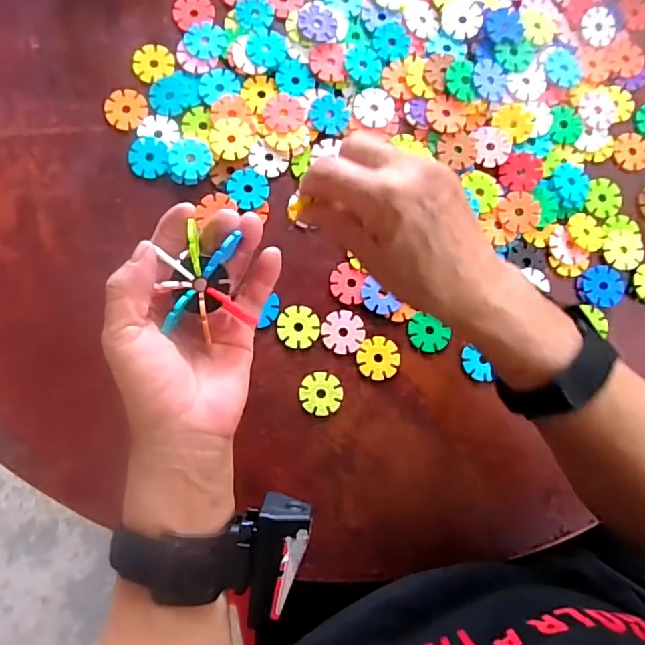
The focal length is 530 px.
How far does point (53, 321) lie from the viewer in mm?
366

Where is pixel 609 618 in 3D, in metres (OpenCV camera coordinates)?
(0.129, 0.137, 0.252)

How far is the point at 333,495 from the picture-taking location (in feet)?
1.239

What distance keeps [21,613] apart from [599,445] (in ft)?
2.865

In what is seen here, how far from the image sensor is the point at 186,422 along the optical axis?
266 mm

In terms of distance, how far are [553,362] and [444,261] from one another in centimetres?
7.8

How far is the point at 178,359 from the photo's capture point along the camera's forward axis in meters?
0.275

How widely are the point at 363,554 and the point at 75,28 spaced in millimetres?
452

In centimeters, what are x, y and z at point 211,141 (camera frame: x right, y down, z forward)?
(-8.7, -13.4, 40.2)

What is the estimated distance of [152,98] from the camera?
406mm

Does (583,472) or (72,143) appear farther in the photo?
(72,143)

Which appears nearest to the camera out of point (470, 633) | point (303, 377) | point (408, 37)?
point (470, 633)

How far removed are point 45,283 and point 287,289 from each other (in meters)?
0.176

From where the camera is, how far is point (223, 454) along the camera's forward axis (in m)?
0.282

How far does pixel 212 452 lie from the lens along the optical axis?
0.902ft

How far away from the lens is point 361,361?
1.304ft

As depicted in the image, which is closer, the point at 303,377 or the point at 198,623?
the point at 198,623

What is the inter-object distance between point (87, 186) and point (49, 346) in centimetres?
12.3

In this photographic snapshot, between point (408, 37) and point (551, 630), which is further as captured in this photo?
point (408, 37)

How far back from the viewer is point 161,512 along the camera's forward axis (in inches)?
10.34

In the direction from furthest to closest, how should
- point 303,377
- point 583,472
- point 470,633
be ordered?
point 303,377 → point 583,472 → point 470,633

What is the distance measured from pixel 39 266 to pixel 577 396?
356 mm

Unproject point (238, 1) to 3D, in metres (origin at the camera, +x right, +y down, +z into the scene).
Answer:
(-0.071, -0.252, 0.433)
